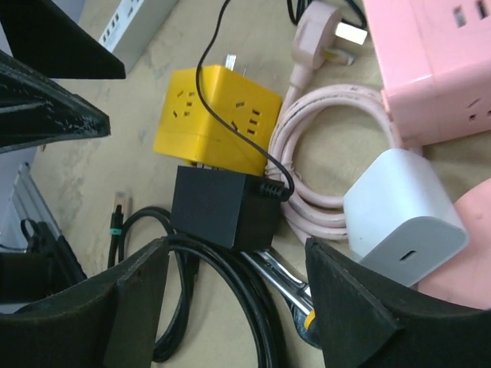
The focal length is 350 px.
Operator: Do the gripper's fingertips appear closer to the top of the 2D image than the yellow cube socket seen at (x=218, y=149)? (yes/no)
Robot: No.
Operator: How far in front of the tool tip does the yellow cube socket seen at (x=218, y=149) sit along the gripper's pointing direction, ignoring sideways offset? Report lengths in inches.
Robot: 2.9in.
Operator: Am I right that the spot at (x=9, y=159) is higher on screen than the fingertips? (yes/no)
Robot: Yes.
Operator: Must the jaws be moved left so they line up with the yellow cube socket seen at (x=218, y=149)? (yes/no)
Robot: Yes.
